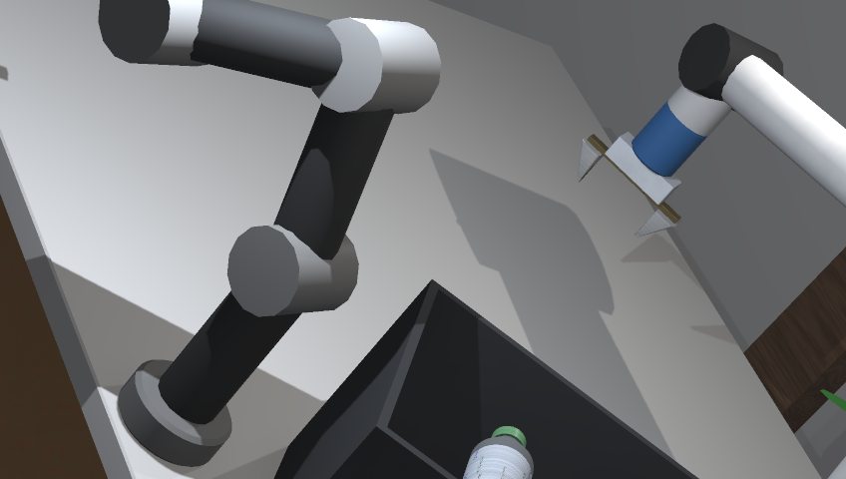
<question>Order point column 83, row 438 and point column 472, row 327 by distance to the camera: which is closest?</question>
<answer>point column 472, row 327</answer>
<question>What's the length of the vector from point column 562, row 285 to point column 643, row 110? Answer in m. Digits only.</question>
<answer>1.82</answer>
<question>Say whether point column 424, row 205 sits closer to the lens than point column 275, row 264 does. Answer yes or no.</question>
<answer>no</answer>
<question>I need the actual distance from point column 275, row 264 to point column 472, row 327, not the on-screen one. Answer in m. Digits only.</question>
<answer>0.21</answer>
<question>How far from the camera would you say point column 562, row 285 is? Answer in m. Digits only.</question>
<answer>2.70</answer>
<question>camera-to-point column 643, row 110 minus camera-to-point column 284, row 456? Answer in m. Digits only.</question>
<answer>2.40</answer>
